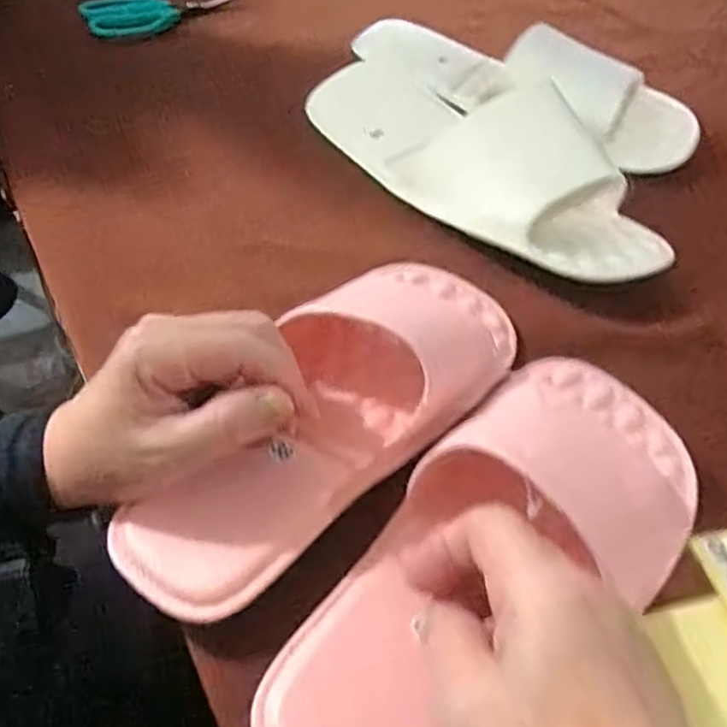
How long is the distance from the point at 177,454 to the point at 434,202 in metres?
0.254

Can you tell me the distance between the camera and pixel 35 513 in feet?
1.032

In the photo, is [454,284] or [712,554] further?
[454,284]

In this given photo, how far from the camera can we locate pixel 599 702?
18.9cm

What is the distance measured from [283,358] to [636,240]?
0.263 meters

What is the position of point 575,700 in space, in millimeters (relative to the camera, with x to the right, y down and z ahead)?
(53, 86, 190)

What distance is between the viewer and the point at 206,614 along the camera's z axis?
0.259 metres

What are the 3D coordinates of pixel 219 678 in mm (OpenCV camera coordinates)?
(-56, 119, 262)

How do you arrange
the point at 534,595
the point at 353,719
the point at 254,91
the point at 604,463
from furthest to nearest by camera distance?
the point at 254,91
the point at 604,463
the point at 353,719
the point at 534,595

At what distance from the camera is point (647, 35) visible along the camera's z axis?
26.59 inches

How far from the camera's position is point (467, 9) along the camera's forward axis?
2.287 feet

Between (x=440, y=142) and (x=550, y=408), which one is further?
(x=440, y=142)

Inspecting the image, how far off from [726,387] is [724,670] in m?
0.170

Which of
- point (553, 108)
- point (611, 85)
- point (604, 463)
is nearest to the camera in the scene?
point (604, 463)

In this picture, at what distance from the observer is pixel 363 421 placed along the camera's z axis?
1.068 ft

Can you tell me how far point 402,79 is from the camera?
53.5 centimetres

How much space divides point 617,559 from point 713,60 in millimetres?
550

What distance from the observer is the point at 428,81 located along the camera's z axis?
0.543 meters

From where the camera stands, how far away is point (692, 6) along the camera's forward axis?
718mm

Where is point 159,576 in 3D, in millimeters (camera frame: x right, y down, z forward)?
(-81, 84, 267)

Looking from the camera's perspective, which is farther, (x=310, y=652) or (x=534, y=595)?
(x=310, y=652)

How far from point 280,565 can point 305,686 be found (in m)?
0.043
